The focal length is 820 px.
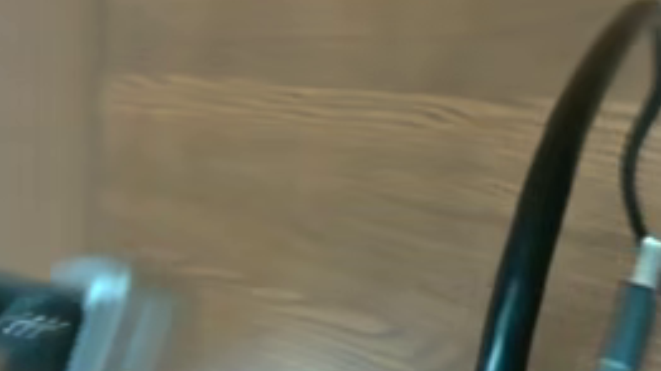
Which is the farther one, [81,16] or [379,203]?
[81,16]

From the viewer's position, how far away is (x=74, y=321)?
0.219 m

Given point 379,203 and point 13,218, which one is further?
point 13,218

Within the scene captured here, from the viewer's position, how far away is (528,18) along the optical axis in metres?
0.499

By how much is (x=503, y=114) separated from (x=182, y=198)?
381mm

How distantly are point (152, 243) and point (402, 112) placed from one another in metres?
0.356

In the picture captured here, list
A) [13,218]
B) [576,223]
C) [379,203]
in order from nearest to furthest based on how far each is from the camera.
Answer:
[576,223] < [379,203] < [13,218]

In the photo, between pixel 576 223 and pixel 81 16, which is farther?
pixel 81 16

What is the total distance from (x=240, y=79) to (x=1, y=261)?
1.115ft

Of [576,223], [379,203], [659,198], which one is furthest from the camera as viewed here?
[379,203]

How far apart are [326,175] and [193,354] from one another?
247mm

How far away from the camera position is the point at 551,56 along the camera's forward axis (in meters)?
0.484

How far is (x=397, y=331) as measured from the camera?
576 mm

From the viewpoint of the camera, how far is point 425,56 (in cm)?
56.5

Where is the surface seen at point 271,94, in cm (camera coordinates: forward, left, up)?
(69.7, 4.4, 7.3)

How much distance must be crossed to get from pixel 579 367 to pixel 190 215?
43.2cm

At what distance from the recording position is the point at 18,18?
2.887 feet

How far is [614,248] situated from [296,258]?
291mm

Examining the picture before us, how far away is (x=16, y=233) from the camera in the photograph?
89.9 cm

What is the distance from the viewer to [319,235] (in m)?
0.646

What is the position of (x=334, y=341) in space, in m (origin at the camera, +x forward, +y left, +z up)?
(0.629, -0.005, -0.120)

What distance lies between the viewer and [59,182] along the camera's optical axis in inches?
36.20

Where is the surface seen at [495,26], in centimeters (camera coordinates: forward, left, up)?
(51.8, -10.6, 10.1)
